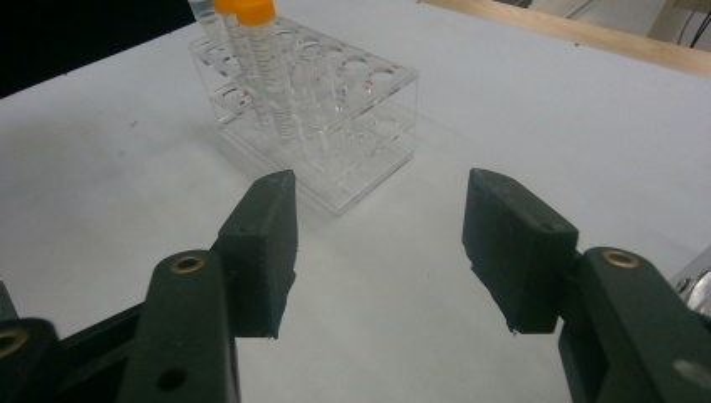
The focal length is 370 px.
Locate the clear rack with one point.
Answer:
[336, 126]

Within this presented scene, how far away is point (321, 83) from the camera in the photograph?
22.9cm

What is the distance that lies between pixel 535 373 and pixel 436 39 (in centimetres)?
34.5

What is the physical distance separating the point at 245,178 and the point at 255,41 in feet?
0.354

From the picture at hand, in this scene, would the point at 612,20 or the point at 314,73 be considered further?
the point at 612,20

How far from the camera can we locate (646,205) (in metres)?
0.236

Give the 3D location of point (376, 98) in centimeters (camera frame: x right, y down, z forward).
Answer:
(1.2, -6.0, 21.2)

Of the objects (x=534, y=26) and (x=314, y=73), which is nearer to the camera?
(x=314, y=73)

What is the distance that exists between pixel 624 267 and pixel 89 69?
0.514 metres

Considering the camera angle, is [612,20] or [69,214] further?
[612,20]

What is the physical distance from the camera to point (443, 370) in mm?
180

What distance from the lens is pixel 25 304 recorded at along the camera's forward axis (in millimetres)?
219

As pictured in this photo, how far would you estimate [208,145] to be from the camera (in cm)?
30.7

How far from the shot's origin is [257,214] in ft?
0.267

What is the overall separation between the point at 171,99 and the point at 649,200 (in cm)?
40.5

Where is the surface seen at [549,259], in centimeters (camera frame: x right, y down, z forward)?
(4.1, 1.2, 7.6)

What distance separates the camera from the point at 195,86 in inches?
14.58

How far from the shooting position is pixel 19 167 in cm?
30.4
